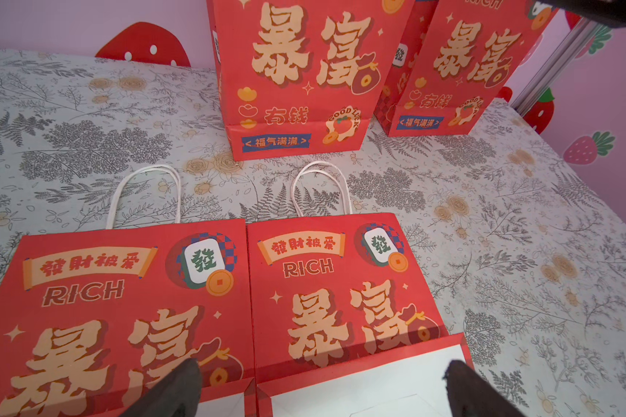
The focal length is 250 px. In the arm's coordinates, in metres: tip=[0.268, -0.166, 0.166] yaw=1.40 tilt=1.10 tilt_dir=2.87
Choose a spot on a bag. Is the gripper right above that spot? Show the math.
Bag: pixel (343, 301)
Going straight down, the gripper lands at: (297, 396)
Offset right in the picture ≈ 0.045 m
Offset up in the picture ≈ 0.083 m
Picture right, in the arm's axes = (cos(yaw), sin(yaw)) = (cos(1.40), sin(1.40)) = (0.170, 0.985)
Picture up, in the arm's axes = (-sin(yaw), cos(yaw)) = (-0.985, 0.170)
Move = offset right · picture right + offset up · picture up = 0.045 · (0.170, 0.985) + 0.083 · (-0.985, 0.170) = (-0.074, 0.058) m
Goal = tip + move = (0.268, -0.166) + (-0.074, 0.058) = (0.194, -0.108) m
Distance to move = √((-0.074)² + 0.058²) = 0.094 m
Lined up (within 0.02 m)? 0.094 ≥ 0.02, so no
